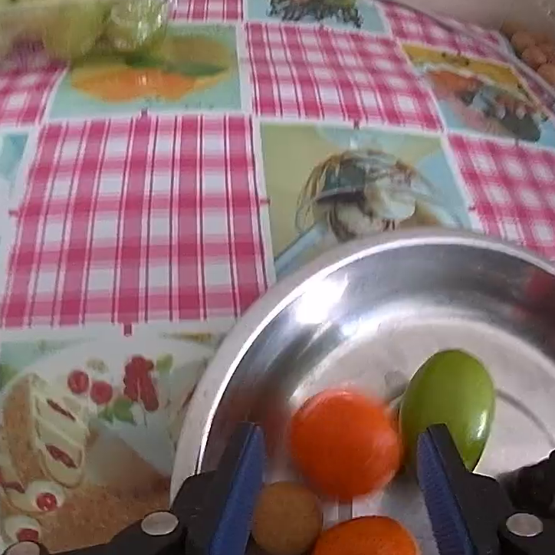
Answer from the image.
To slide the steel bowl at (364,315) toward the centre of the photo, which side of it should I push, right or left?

Right.

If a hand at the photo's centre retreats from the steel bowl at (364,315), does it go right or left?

Left.

